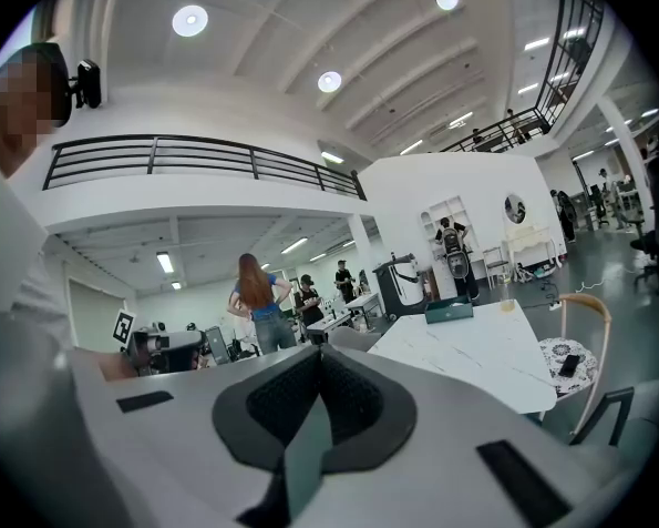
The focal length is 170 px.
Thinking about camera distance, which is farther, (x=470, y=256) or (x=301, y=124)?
(x=301, y=124)

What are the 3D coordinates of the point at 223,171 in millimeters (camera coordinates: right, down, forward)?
(-1582, -1395, 2060)

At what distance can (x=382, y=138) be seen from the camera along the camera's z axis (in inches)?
226.77

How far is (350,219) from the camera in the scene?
3649 mm

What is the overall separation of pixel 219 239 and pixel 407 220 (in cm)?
399.4

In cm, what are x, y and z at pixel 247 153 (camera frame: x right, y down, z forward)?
(-139.1, -190.1, 239.1)

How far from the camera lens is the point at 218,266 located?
4.55 metres

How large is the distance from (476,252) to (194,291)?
8.09 m

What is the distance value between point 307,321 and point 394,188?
11.478 feet

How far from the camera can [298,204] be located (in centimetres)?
256.8

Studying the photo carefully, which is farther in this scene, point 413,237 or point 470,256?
point 413,237

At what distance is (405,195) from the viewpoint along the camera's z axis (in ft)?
11.55

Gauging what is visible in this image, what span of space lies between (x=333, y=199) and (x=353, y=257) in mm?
3719

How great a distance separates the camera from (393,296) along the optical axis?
2840mm

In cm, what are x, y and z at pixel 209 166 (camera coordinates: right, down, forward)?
(-166.2, -136.7, 184.1)

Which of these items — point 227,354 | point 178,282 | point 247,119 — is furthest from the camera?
point 178,282

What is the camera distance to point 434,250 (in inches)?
127.49

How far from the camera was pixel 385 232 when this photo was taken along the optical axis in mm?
4046

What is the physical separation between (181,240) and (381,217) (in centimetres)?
436.3

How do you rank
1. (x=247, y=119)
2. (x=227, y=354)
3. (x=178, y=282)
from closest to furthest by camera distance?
(x=247, y=119)
(x=227, y=354)
(x=178, y=282)

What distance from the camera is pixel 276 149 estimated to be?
2.91 m

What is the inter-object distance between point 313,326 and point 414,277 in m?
1.89

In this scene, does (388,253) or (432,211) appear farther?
(388,253)
